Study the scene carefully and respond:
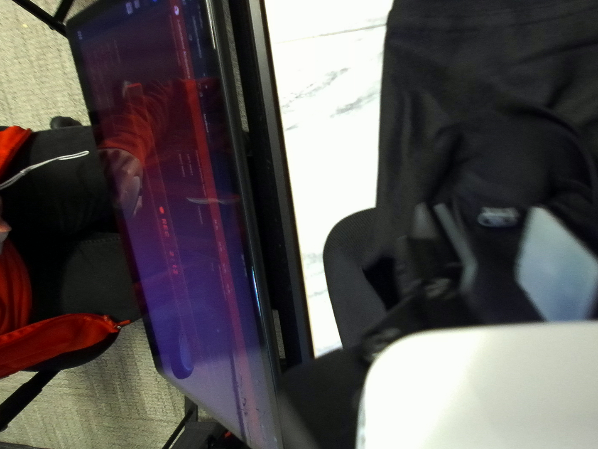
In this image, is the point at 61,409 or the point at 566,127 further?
the point at 61,409

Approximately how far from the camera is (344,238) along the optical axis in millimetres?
248

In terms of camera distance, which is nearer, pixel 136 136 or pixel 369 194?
pixel 369 194

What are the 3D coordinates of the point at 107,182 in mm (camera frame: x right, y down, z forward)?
(-175, -38, 406)

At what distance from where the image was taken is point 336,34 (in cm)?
23.4

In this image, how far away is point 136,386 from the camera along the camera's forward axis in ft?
4.93

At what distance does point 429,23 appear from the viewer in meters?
0.22

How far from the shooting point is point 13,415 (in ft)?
2.77

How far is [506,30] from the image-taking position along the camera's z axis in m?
0.21

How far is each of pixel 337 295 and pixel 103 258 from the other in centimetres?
63.8

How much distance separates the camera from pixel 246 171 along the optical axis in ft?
0.87

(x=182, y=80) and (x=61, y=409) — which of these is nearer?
(x=182, y=80)

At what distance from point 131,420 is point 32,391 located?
0.76 m

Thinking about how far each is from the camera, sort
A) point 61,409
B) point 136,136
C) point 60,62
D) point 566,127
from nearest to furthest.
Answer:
point 566,127 < point 136,136 < point 60,62 < point 61,409

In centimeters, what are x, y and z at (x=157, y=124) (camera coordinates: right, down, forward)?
(-9.9, -7.0, 31.1)

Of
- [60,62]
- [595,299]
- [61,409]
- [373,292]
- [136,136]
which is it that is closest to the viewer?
[595,299]

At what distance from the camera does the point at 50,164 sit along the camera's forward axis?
0.72 m

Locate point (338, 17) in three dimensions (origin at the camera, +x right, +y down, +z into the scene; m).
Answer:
(0.021, -0.109, 0.231)

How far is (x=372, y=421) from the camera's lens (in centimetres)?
6.6

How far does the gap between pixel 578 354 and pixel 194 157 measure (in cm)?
25.6

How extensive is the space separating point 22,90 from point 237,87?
130.6cm

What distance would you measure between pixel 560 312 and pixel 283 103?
187 millimetres

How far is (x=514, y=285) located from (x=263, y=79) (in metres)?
0.19
